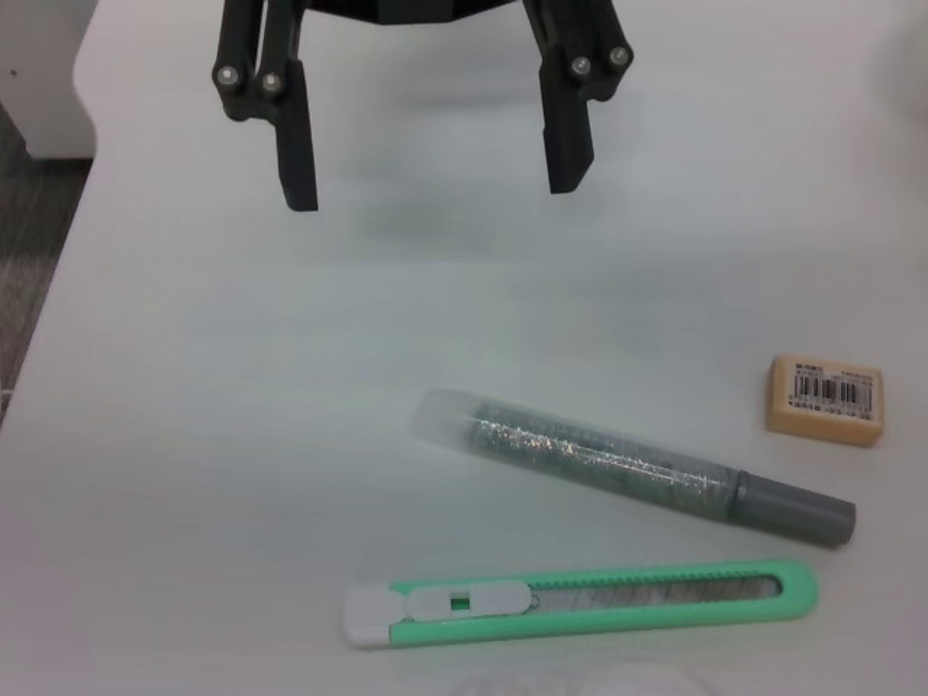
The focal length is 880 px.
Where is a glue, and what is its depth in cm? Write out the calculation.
Pixel: (624, 467)
Opposite edges: (419, 408), (853, 531)
Span in the image = sqrt((853 - 419)**2 + (531 - 408)**2) = 451 px
Real span ~ 13.2 cm
Depth = focal length * real span / span in the image = 880 * 13.2 / 451 = 25.8 cm
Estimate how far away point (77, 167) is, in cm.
138.3
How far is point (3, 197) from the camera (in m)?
1.35
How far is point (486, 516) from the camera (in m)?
0.26
